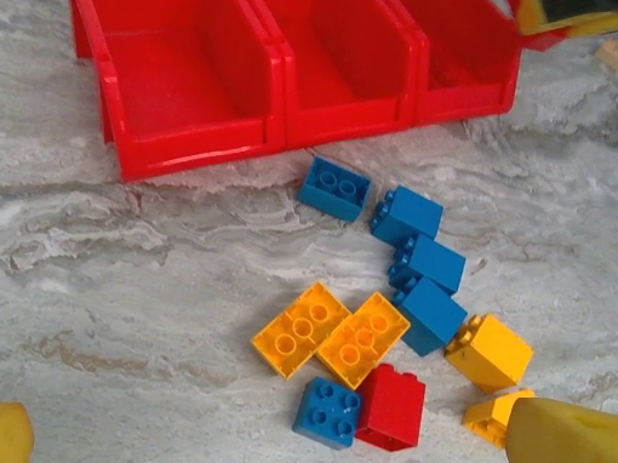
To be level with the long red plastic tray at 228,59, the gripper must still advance 13 inches.
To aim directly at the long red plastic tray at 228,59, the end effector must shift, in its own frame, up.
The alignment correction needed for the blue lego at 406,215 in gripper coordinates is 4 inches to the right and 2 inches down.
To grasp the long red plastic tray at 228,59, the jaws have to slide left.
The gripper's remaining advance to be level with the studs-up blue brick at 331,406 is 6 inches.
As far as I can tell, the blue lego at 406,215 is 14 inches from the camera.
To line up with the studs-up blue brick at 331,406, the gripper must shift right.
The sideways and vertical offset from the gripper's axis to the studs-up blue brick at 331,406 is 2 inches to the right and 5 inches down.
